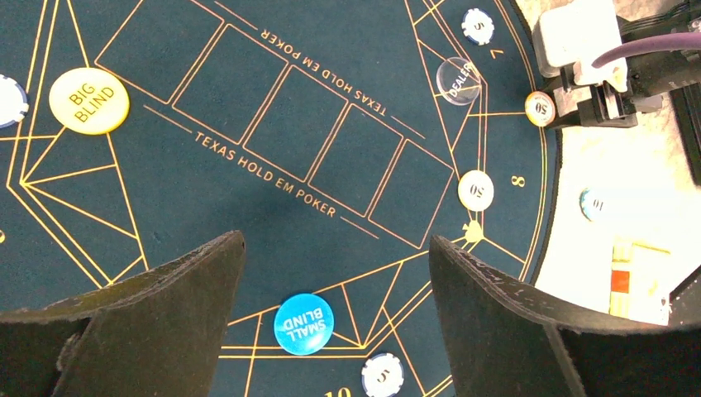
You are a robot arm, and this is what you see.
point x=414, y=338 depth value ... 0.33 m
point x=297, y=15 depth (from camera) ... 0.32 m
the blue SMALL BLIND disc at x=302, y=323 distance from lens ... 0.30 m
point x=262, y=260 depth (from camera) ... 0.30 m
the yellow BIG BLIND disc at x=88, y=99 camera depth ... 0.26 m
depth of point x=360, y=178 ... 0.33 m
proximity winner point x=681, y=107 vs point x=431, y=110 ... point x=431, y=110
